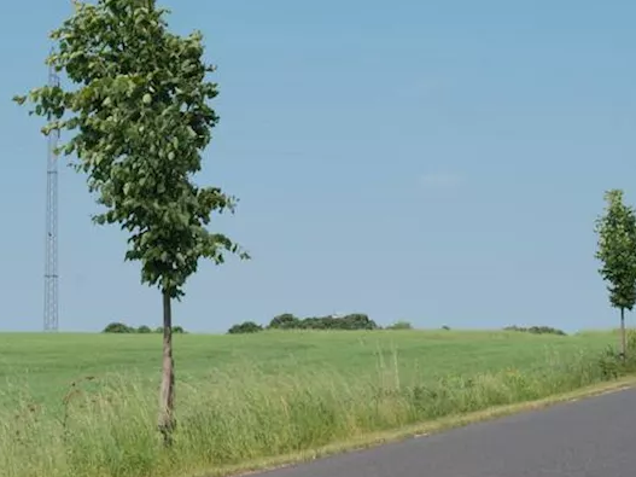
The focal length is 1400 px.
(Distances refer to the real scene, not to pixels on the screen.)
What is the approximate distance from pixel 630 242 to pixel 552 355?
7836mm

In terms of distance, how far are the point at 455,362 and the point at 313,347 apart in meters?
16.2

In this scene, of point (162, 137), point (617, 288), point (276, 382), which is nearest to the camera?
point (162, 137)

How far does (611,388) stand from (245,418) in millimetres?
16103

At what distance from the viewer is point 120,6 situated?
1575 cm

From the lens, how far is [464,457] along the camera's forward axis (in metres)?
14.6

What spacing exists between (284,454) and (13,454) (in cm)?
405

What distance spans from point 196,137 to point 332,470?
14.3 ft

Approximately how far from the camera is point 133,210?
1545 centimetres

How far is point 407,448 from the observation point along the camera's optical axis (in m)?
15.8

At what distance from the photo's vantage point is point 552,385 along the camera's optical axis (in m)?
29.9

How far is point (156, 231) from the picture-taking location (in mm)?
15546

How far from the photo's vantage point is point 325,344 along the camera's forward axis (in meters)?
65.0

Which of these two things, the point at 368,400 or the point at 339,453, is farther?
the point at 368,400

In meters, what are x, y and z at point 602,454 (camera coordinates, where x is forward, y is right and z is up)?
(15.02, 2.91, -2.22)

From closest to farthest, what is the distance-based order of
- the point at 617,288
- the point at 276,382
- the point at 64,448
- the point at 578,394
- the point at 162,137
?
the point at 64,448
the point at 162,137
the point at 276,382
the point at 578,394
the point at 617,288

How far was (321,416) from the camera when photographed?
17.8 meters

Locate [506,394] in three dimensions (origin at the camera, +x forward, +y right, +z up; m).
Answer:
(25.52, 3.29, -2.74)

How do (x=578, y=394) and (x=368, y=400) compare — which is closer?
(x=368, y=400)

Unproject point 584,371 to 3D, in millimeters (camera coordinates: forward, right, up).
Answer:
(33303, 6058, -3028)

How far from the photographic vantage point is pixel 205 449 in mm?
14915

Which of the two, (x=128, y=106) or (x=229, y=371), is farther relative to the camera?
(x=229, y=371)

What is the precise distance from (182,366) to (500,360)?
11138mm
